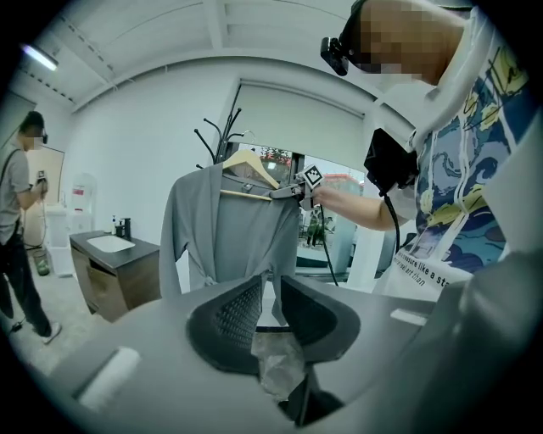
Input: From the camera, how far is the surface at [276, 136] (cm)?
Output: roughly 111.1 centimeters
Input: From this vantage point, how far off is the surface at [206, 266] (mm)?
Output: roughly 385 millimeters
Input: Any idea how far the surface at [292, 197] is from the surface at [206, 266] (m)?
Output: roughly 0.382 meters
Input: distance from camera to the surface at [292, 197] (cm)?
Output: roughly 45.2 centimeters
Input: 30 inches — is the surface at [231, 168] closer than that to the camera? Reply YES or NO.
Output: YES
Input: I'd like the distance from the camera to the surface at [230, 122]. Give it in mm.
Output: roughly 691 millimeters
